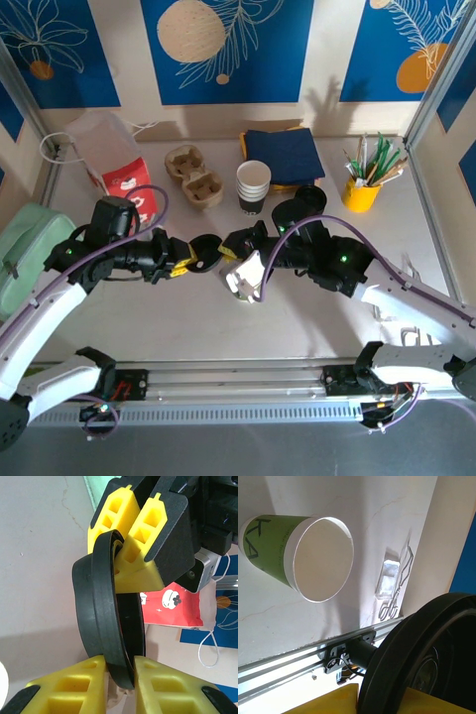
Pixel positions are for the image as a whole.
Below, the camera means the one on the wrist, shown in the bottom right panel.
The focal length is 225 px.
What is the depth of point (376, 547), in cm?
50.4
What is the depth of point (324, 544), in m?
0.267
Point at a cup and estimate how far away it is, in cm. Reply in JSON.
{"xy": [274, 545], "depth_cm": 21.0}
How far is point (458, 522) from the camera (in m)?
0.695
